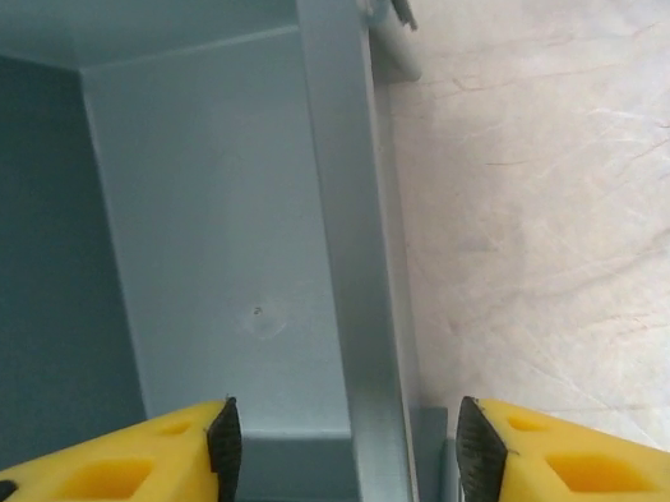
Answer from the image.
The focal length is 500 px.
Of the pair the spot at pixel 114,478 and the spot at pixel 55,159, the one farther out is the spot at pixel 55,159.
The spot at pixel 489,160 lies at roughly 183 millimeters from the camera.
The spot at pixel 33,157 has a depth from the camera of 182 millimeters.
